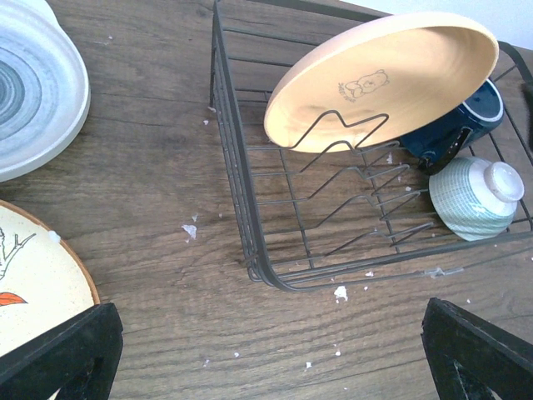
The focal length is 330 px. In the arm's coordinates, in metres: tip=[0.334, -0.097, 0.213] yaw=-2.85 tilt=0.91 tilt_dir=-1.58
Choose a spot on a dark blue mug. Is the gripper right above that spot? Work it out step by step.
Dark blue mug: at (435, 142)
Where the gripper would land: (187, 338)
Offset right in the image ≈ 0.266 m
Offset up in the image ≈ 0.216 m
Image right, in the arm's axes = (cos(yaw), sin(yaw)) = (cos(-2.85), sin(-2.85)) = (-0.958, -0.287)
Image up, in the arm's axes = (-sin(yaw), cos(yaw)) = (0.287, -0.958)
Move = offset right × image right + offset up × image up = 0.266 × (-0.958, -0.287) + 0.216 × (0.287, -0.958) = (-0.193, -0.283) m
New position = tip + move = (0.334, -0.097) + (-0.193, -0.283) = (0.141, -0.380) m
Length of the move = √((-0.193)² + (-0.283)²) = 0.343 m
Lined up (within 0.02 m)? 0.343 ≥ 0.02, so no
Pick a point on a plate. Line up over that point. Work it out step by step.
Plate: at (408, 67)
Where the gripper would land: (187, 338)
Offset right in the image ≈ 0.155 m
Offset up in the image ≈ 0.218 m
Image right, in the arm's axes = (cos(yaw), sin(yaw)) = (cos(-2.85), sin(-2.85)) = (-0.958, -0.287)
Image up, in the arm's axes = (-sin(yaw), cos(yaw)) = (0.287, -0.958)
Move = offset right × image right + offset up × image up = 0.155 × (-0.958, -0.287) + 0.218 × (0.287, -0.958) = (-0.086, -0.253) m
New position = tip + move = (0.334, -0.097) + (-0.086, -0.253) = (0.248, -0.350) m
Length of the move = √((-0.086)² + (-0.253)²) = 0.267 m
Lined up before moving (within 0.02 m)? 0.267 ≥ 0.02, so no
